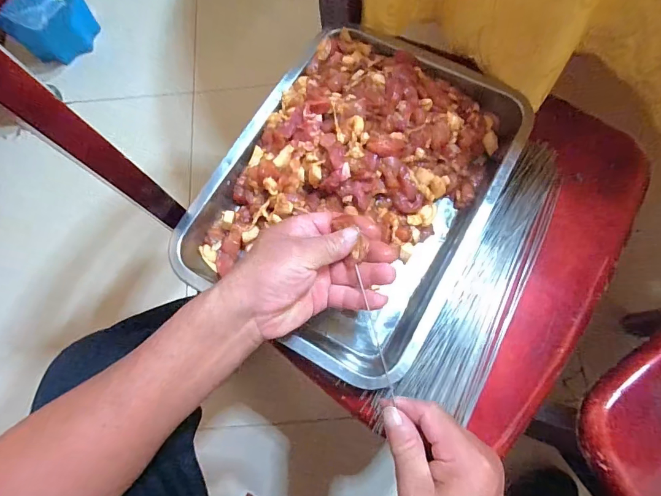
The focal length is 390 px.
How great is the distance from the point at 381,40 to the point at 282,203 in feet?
0.764

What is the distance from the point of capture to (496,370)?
1.218ft

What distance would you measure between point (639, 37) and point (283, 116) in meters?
0.374

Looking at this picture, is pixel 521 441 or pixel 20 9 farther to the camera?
pixel 20 9

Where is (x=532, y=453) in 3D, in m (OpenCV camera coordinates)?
(0.360, 0.367, 0.689)

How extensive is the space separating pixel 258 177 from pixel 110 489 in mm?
284

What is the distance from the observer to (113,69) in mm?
1210

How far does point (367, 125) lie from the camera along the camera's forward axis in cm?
39.7

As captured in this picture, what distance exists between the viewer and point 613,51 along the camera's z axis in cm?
42.6

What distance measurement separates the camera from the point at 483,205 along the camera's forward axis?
378 millimetres

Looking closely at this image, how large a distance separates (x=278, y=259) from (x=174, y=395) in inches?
4.75

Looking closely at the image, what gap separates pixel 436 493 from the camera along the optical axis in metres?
0.244

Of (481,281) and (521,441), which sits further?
(521,441)

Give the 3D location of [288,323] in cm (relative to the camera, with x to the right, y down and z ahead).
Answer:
(-3.3, 5.9, 30.2)

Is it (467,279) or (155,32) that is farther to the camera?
(155,32)

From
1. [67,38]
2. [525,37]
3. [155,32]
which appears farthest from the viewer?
[155,32]

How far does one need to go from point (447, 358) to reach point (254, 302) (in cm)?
20.6

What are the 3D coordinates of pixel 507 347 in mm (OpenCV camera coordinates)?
(174, 98, 378)

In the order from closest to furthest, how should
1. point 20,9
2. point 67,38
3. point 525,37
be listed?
1. point 525,37
2. point 20,9
3. point 67,38

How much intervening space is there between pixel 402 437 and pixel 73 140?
1.013 feet

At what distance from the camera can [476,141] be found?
0.424 meters

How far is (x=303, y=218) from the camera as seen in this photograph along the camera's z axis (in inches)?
12.52

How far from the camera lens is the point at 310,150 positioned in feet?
1.296
